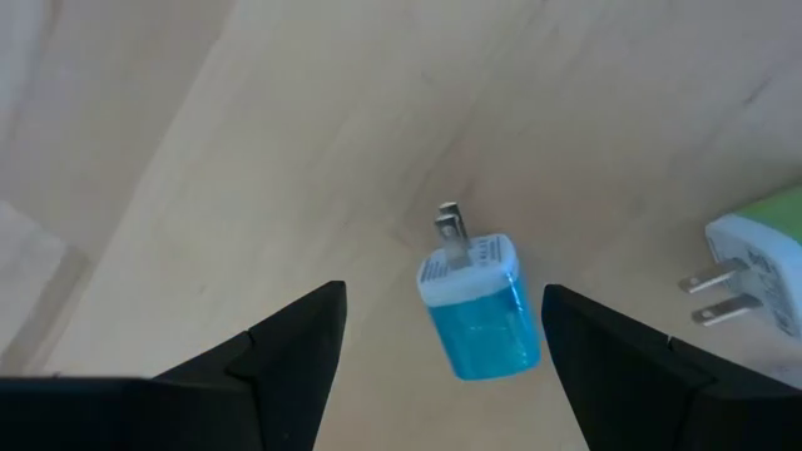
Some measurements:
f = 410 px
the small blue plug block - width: 2.8 centimeters
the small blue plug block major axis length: 5.7 centimeters
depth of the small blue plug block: 11.4 centimeters
